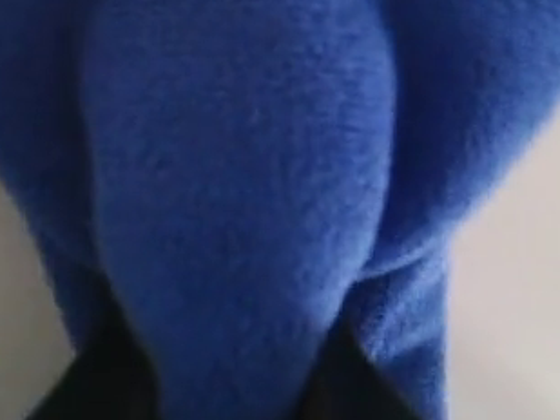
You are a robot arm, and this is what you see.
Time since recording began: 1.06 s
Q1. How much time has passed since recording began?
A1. 1.06 s have passed since recording began.

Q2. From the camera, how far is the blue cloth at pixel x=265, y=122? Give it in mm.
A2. ~87 millimeters

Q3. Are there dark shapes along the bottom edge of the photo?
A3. Yes, dark blurry shapes can be seen along the bottom edge.

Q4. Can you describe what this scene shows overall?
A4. A soft, fuzzy blue item that looks like folded or bunched fabric fills most of the view. Behind it is a plain, pale background, and dark blurry shapes, probably the gripper's fingers, show at the bottom edge.

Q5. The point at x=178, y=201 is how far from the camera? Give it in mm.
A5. ~87 millimeters

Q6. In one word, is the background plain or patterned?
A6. Plain

